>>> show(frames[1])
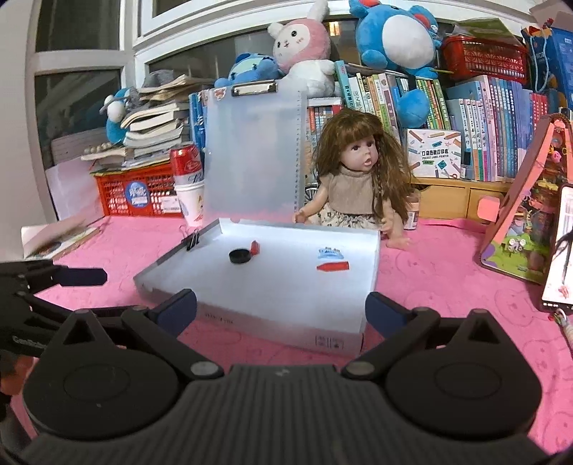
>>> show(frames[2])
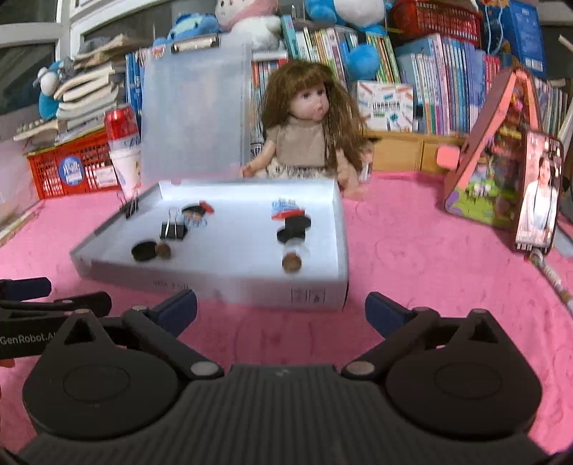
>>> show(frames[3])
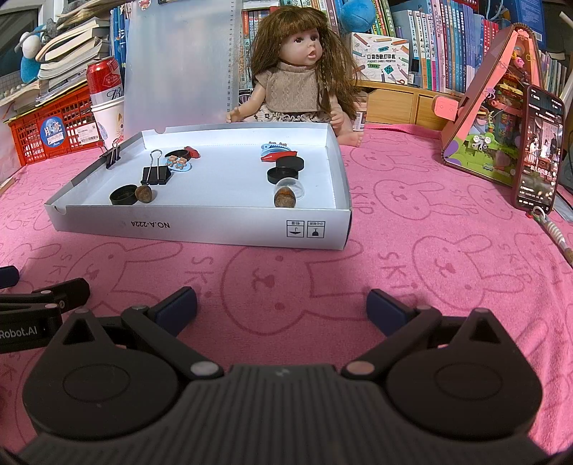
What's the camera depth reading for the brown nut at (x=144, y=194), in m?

0.243 m

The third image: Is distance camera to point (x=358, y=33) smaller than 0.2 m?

No

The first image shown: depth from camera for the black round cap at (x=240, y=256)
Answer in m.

0.406 m

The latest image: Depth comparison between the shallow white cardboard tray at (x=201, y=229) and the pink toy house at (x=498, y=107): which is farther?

The pink toy house

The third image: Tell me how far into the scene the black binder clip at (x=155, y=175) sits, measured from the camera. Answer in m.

0.278 m

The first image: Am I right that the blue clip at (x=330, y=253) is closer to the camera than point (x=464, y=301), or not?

No

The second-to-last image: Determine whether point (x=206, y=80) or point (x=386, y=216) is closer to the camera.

Point (x=386, y=216)

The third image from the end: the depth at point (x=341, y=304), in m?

0.302 m

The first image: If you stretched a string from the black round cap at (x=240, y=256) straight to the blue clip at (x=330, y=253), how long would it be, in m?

0.137 m

